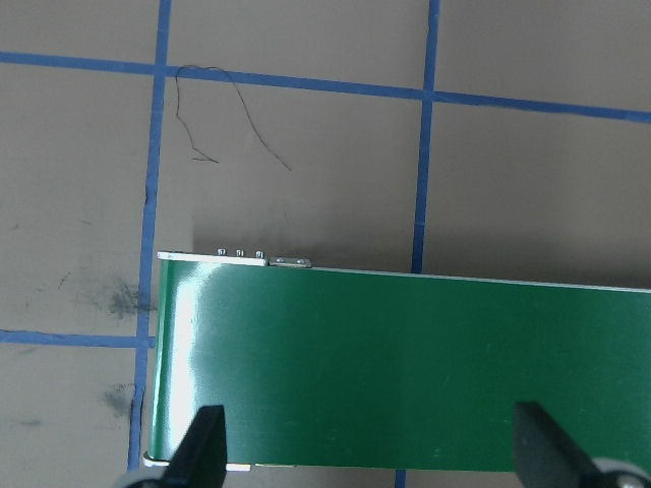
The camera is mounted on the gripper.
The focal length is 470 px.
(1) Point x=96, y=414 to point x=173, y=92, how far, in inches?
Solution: 11.5 inches
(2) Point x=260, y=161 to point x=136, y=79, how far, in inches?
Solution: 5.1 inches
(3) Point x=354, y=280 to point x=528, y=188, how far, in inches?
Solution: 7.9 inches
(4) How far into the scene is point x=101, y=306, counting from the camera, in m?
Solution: 0.413 meters
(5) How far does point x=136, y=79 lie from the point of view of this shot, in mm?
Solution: 414 millimeters
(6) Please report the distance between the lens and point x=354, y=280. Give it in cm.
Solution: 36.3 centimeters
